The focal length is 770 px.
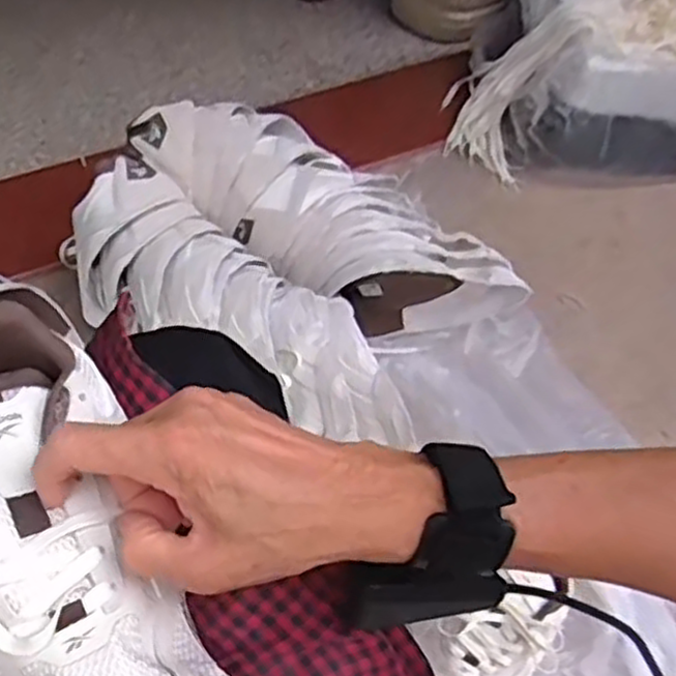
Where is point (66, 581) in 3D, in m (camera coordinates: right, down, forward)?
(-0.118, 0.105, 0.307)

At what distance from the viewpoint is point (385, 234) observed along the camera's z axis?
968mm

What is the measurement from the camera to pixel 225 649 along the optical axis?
0.366m

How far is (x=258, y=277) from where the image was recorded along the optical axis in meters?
0.884

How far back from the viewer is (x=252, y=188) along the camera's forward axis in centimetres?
96.3

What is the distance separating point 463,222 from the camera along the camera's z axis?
123.3 centimetres

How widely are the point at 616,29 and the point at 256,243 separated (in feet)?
2.211

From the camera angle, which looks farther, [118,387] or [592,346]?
[592,346]

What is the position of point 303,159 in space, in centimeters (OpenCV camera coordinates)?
(-5.3, -20.4, 101.9)

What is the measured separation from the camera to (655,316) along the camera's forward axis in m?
1.139

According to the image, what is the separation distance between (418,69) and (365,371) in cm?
69.8

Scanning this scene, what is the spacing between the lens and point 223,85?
1.366m

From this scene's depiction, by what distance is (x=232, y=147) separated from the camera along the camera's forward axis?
971 millimetres

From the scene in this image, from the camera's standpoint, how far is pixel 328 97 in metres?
1.354

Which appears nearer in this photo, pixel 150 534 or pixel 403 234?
pixel 150 534

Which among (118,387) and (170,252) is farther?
(170,252)

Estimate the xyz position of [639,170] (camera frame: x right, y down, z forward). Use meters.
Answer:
(0.419, -0.219, 1.335)

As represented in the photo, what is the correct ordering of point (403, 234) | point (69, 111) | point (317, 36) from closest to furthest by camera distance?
point (403, 234)
point (69, 111)
point (317, 36)

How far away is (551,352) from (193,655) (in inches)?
32.70

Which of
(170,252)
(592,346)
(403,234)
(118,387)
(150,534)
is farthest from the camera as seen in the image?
(592,346)

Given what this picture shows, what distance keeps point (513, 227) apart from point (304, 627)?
945mm

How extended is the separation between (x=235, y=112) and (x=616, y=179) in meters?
0.599

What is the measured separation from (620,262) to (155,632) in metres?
1.005
